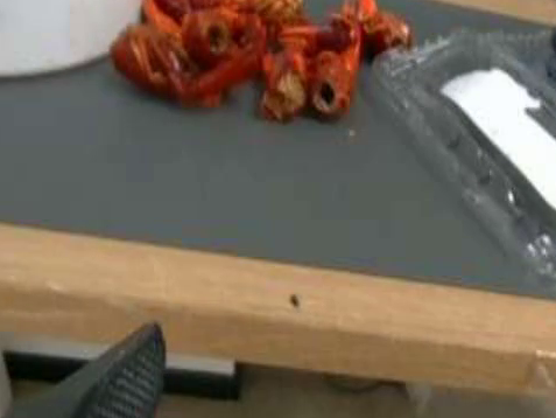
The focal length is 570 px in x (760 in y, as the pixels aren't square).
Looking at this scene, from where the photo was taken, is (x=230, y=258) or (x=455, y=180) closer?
(x=230, y=258)

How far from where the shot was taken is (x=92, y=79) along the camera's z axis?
37.4 centimetres

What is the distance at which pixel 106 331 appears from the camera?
25.3cm

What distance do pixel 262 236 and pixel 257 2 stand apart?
0.23 meters

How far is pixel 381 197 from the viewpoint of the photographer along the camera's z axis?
12.60 inches

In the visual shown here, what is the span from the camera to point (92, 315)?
251 mm

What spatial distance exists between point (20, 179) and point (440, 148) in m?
0.23

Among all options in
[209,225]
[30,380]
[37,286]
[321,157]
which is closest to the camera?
[37,286]

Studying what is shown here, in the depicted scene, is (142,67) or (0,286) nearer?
(0,286)

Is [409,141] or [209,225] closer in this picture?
[209,225]

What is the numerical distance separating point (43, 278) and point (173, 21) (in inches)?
8.25

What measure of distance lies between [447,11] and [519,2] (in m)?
0.13

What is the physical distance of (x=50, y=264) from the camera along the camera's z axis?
256 mm

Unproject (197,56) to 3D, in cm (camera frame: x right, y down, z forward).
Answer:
(-4.8, -6.8, 36.3)

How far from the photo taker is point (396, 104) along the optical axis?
38.3 centimetres

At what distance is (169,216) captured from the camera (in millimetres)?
288

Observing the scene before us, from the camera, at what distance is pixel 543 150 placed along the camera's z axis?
0.33m

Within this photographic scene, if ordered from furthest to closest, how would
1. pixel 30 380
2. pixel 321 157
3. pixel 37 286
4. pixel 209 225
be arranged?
pixel 30 380 → pixel 321 157 → pixel 209 225 → pixel 37 286

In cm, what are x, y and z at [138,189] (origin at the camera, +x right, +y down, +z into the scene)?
(-7.0, -0.6, 30.0)

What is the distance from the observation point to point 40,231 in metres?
0.27

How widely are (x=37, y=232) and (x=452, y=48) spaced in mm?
304

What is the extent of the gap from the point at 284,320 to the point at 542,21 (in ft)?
1.68

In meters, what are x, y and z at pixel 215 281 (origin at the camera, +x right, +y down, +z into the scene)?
(-0.028, 0.026, 0.259)
